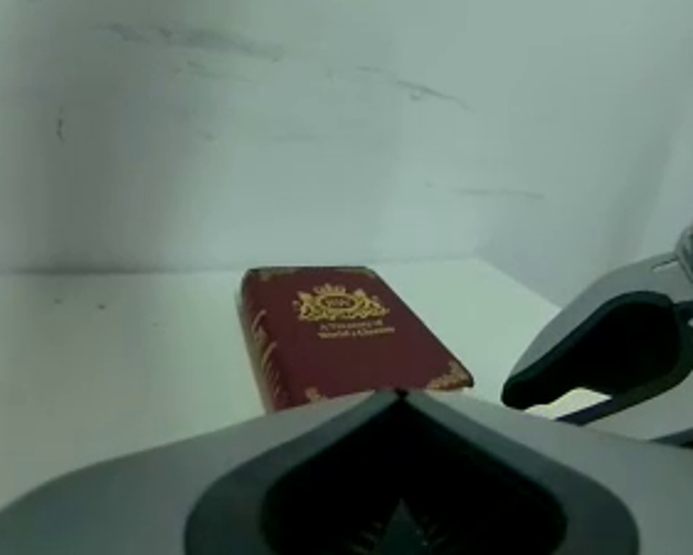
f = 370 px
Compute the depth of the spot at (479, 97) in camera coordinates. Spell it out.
Five hundred thirty-six millimetres.
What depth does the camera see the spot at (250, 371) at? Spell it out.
Three hundred thirty-nine millimetres.
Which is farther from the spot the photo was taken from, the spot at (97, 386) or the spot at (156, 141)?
The spot at (156, 141).
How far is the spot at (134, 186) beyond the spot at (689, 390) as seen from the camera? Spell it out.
Two hundred eighty-two millimetres.
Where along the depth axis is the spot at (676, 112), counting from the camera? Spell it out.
Nine hundred thirty-two millimetres.
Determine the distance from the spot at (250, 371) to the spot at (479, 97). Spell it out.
Five hundred twenty-four millimetres.
